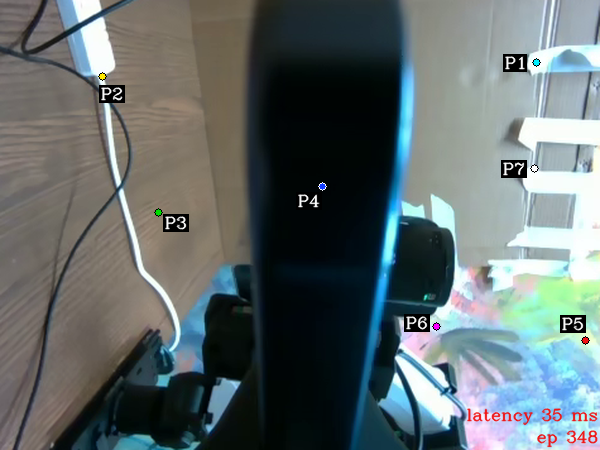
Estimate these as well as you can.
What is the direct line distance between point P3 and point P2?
25.3 centimeters
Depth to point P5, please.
107.3 centimeters
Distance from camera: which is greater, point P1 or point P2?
point P1
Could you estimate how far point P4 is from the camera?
4.4 centimeters
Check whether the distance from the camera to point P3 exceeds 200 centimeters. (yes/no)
no
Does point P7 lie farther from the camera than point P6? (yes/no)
no
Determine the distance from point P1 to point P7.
22.7 centimeters
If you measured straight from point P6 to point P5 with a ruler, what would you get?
38.4 centimeters
